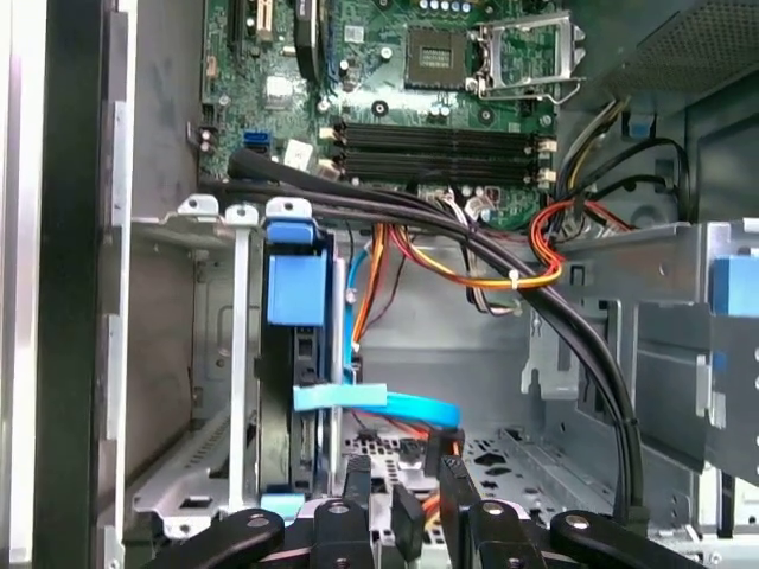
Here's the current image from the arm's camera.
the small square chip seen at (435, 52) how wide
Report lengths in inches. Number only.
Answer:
1.6
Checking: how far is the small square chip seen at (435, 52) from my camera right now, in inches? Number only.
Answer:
12.8
